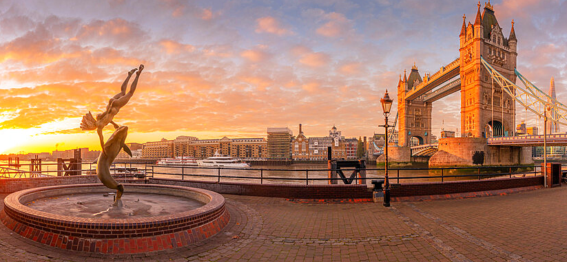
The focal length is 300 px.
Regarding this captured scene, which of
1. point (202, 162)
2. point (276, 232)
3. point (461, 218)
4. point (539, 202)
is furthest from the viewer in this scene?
point (202, 162)

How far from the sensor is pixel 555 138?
46.4 meters

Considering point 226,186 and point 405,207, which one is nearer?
point 405,207

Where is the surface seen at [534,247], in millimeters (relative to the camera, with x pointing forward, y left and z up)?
(6198, -5030, -2351)

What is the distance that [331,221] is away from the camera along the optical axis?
8016 millimetres

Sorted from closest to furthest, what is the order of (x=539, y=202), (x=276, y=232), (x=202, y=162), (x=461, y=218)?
(x=276, y=232) < (x=461, y=218) < (x=539, y=202) < (x=202, y=162)

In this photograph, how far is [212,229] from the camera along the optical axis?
6839 millimetres

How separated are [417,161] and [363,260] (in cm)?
8209

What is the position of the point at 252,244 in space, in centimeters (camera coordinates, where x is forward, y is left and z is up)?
(631, 64, -233)

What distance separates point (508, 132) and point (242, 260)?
256ft

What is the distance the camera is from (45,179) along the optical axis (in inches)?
516

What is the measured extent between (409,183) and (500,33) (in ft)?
250

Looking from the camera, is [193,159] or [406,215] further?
[193,159]

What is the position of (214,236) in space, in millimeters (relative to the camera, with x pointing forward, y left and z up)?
(6764, 1523, -2322)

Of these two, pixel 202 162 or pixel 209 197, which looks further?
pixel 202 162

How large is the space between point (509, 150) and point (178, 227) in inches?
2588

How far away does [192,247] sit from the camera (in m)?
6.04

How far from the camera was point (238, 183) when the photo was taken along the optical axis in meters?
12.0

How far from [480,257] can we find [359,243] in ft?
7.13

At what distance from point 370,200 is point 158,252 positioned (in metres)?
7.40

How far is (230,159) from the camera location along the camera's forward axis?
243 ft

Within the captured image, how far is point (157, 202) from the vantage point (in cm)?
900

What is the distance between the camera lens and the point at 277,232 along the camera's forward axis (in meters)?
7.08
